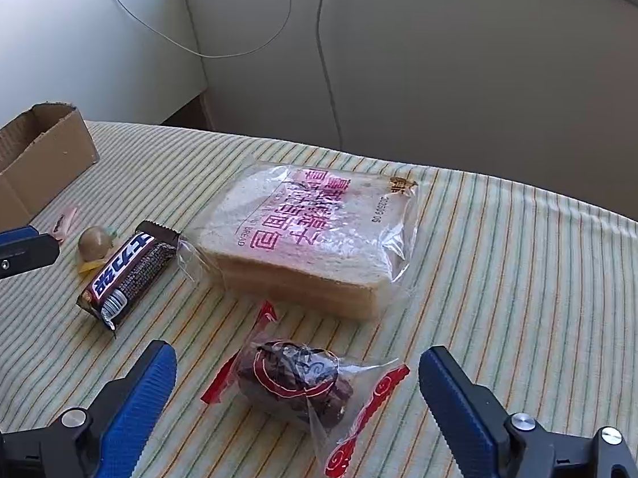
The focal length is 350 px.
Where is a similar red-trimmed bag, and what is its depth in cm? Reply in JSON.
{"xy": [315, 388], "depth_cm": 12.5}
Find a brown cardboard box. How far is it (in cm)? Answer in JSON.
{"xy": [39, 152], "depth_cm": 25.2}
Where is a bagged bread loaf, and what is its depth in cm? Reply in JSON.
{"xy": [324, 239], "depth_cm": 15.3}
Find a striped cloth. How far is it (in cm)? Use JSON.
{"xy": [562, 306], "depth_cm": 15.4}
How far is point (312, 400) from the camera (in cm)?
12.4
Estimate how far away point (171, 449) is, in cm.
14.0
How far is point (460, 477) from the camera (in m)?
0.114
